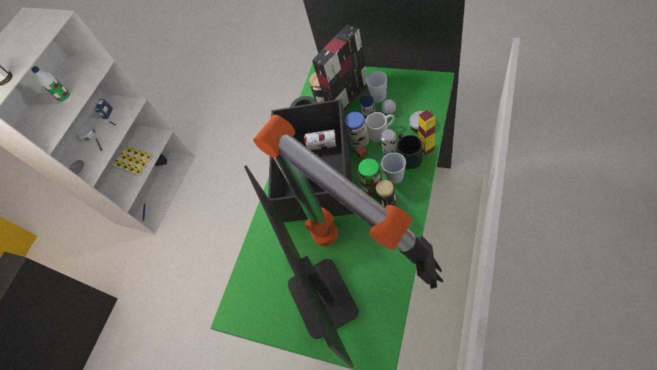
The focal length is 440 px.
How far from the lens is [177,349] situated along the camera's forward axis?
234.8 cm

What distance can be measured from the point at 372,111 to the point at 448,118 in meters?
0.629

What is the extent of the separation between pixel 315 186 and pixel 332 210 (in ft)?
0.503

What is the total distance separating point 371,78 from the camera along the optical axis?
1727mm

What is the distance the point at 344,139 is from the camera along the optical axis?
1532 mm

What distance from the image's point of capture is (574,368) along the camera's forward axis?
1.954 metres

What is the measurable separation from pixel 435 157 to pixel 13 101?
1.973 m

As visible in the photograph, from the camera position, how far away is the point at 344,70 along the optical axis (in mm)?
1635

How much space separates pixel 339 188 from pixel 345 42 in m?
0.768

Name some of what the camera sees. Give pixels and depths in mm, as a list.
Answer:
- box [342, 67]: 1611 mm
- ball [388, 106]: 1679 mm
- can [321, 139]: 1648 mm
- cup [377, 81]: 1743 mm

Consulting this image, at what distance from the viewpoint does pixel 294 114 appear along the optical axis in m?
1.639

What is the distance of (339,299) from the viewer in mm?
1393

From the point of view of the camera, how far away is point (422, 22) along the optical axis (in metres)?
1.709

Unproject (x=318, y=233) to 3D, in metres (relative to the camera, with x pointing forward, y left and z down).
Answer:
(1.407, 0.032, 0.156)

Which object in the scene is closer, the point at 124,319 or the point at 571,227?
the point at 571,227

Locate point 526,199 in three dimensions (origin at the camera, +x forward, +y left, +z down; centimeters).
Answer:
(238.2, -107.0, 7.7)

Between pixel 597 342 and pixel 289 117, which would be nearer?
pixel 289 117

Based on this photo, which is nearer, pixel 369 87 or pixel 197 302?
pixel 369 87
